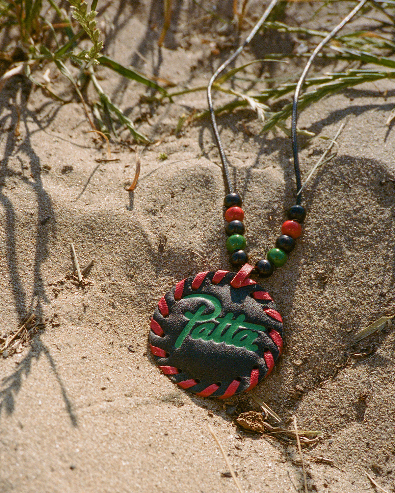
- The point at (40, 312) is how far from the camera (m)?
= 0.27
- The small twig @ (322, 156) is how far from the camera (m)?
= 0.30
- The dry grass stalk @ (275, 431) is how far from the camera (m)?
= 0.25
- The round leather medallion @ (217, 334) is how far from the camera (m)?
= 0.27
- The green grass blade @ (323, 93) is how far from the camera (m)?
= 0.32
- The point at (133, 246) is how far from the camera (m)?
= 0.29
